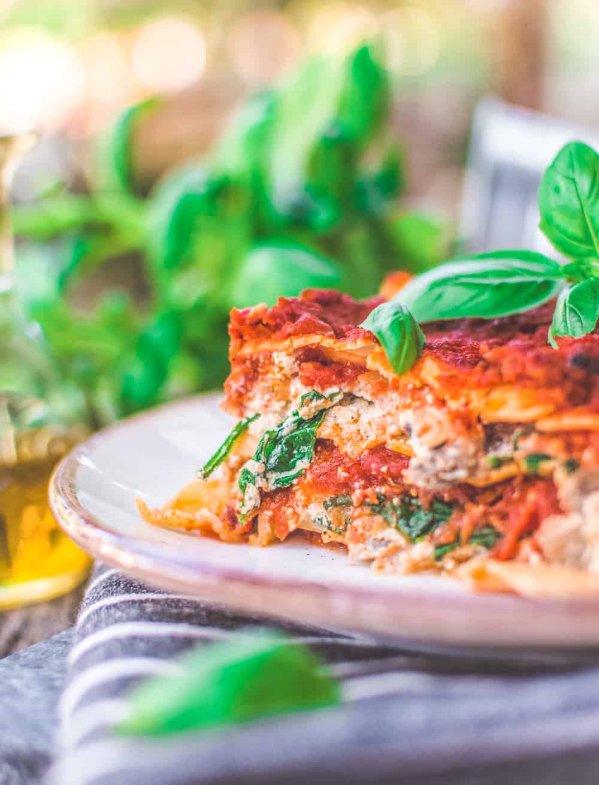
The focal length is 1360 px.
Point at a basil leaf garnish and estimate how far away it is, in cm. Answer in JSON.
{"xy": [230, 686], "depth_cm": 28.4}
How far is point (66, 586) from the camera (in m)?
0.41
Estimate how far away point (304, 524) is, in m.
0.37
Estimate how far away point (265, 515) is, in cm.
36.9
